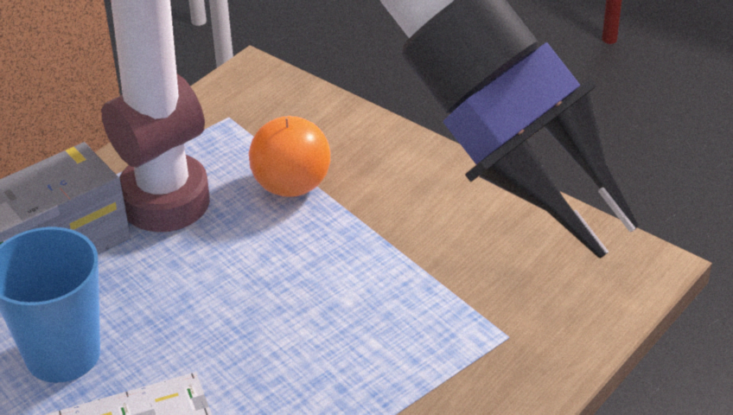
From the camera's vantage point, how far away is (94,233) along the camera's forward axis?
4.201ft

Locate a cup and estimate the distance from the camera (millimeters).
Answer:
(59, 323), 1127 millimeters

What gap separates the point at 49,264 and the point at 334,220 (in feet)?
0.902

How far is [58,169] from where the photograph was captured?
127.3cm

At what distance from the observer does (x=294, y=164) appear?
1.305 metres

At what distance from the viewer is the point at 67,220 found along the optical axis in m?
1.252

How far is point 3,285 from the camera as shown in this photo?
1162 millimetres

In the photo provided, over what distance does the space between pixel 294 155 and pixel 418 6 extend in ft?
1.656

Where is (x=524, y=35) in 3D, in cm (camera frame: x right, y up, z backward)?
(9.0, 9.8, -81.3)

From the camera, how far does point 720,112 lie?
2.457 metres

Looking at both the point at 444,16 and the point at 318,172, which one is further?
the point at 318,172

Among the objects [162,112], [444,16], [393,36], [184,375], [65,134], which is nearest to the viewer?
[444,16]

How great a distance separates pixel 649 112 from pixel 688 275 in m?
1.235

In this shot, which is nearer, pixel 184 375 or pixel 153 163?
pixel 184 375

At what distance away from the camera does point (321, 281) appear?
1.267 metres

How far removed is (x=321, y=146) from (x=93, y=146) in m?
0.562

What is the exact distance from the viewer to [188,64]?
259.6 centimetres

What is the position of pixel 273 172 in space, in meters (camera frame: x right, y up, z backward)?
(-0.085, 0.032, -1.309)
